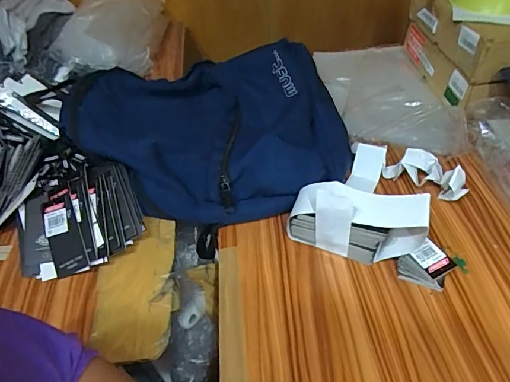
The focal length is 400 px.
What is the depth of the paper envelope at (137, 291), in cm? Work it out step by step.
Opposite edges: (145, 218), (127, 362)
Actual span ≈ 18.4 cm
Span in the image = sqrt((145 - 127)^2 + (362 - 218)^2) = 145 px
Depth = focal length * actual span / span in the image = 400 * 18.4 / 145 = 50.8 cm
